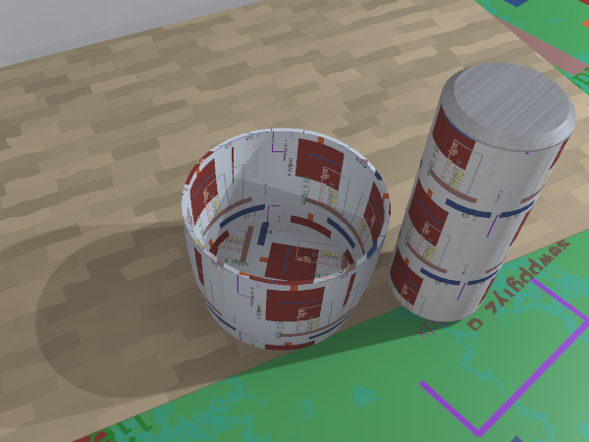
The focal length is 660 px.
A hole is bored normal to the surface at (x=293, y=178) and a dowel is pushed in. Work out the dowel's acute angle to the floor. 5 deg
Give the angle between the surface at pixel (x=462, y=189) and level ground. 90 deg
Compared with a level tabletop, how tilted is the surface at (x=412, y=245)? 90 deg
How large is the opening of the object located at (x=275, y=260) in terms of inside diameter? 9.5 cm
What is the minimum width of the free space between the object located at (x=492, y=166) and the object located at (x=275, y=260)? 1.1 cm
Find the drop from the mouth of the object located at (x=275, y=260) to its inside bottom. 6.7 cm
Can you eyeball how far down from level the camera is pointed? 50 deg
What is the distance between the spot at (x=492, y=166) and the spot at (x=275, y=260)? 14.6 cm
